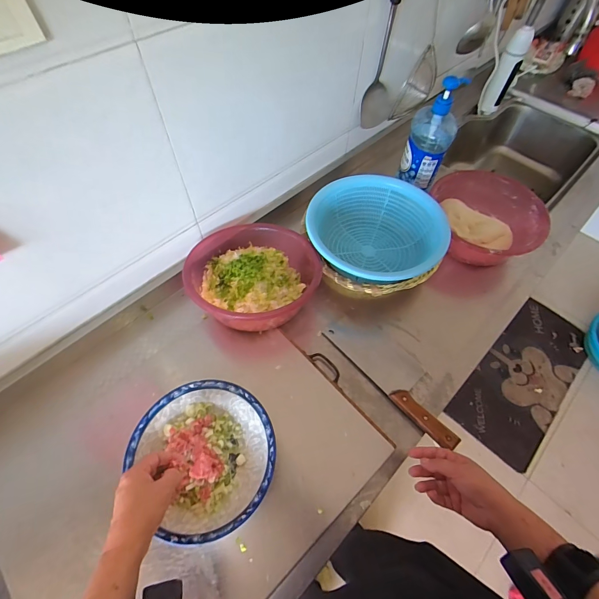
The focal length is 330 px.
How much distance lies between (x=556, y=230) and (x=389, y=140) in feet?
1.647

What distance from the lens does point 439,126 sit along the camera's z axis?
0.719 meters

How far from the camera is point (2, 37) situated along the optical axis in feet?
0.996

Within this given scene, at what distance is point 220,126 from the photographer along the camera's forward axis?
1.913 ft

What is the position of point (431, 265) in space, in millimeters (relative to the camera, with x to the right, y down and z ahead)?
(254, -66, 633)

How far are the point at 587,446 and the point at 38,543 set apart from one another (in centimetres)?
166.3

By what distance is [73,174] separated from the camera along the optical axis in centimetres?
42.4

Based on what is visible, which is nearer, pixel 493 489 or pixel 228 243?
pixel 493 489

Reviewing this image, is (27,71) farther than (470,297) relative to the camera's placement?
No

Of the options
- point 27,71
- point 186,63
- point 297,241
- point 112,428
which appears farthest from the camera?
point 297,241

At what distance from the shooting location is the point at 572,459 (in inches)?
47.84

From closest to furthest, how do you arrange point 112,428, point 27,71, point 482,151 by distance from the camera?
point 27,71, point 112,428, point 482,151

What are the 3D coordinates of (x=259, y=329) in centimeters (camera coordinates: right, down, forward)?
(-7.3, 5.5, 59.7)

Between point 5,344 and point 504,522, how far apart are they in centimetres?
72.9

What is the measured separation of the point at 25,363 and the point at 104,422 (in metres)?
0.175

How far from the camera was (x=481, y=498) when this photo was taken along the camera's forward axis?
15.70 inches

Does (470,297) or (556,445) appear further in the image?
(556,445)

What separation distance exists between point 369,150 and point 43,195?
0.803 metres

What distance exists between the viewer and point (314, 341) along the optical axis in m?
0.636

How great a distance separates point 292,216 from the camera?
0.818 m

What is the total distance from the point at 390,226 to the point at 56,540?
0.805 meters

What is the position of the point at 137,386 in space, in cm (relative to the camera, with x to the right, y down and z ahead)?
(-28.3, 15.2, 57.5)

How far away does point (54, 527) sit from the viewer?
452 mm
